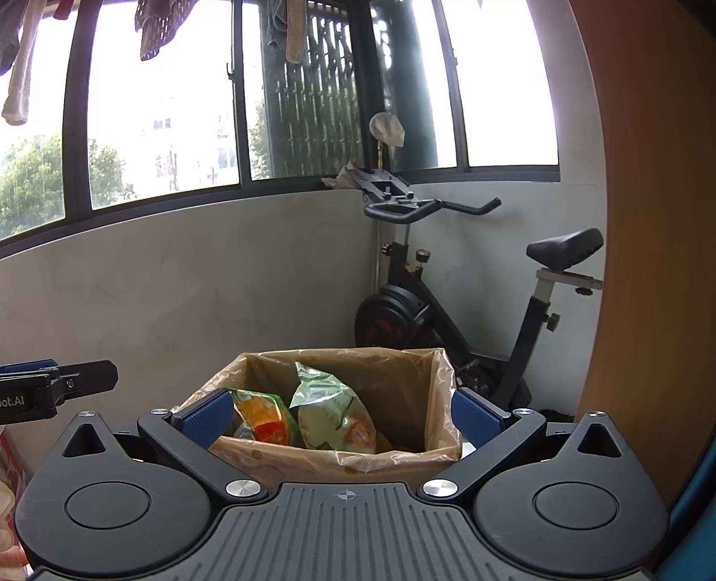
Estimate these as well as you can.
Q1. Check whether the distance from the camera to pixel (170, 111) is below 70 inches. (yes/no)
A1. Yes.

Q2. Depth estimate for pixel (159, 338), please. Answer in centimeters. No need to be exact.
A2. Estimated at 117 centimeters.

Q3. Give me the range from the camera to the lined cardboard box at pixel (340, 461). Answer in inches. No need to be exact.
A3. Depth: 11 inches.

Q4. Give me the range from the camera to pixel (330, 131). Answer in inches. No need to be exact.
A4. Its depth is about 68 inches.

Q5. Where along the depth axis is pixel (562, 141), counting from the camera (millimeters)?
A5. About 903 millimeters from the camera.

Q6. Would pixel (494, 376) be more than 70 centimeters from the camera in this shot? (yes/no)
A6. Yes.

